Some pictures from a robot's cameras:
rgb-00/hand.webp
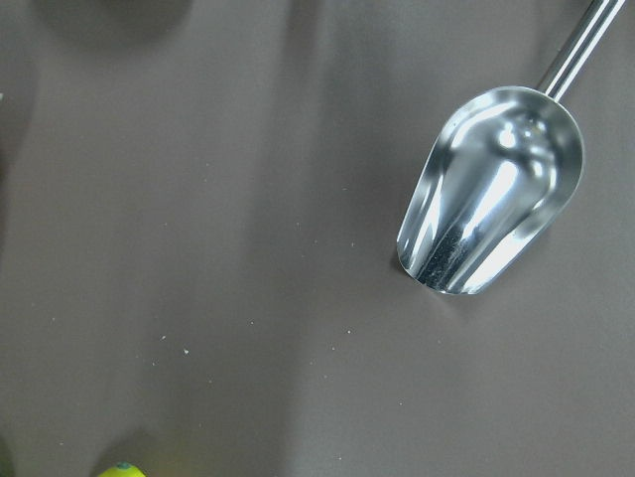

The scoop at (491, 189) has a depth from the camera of 32.1 centimetres.
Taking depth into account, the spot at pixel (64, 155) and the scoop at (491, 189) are 31.7 centimetres apart.
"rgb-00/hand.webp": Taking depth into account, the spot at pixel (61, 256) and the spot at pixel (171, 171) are 10.2 centimetres apart.
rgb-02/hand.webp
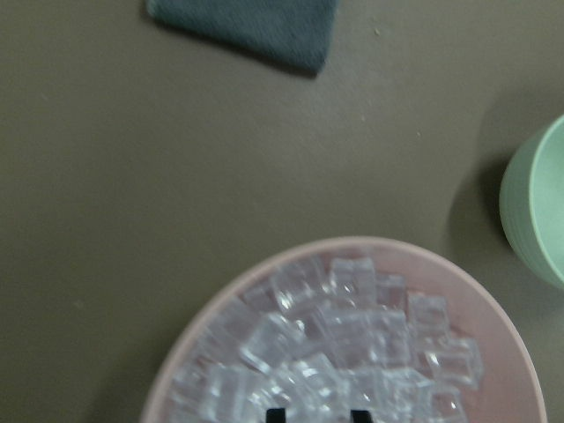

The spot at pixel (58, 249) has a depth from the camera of 26.0 centimetres.
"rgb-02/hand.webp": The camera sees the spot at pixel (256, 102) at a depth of 29.6 centimetres.
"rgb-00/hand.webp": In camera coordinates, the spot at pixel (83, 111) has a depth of 35.4 centimetres.
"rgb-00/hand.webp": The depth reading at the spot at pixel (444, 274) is 32.1 centimetres.
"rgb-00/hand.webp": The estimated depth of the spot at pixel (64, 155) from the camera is 34.9 centimetres.
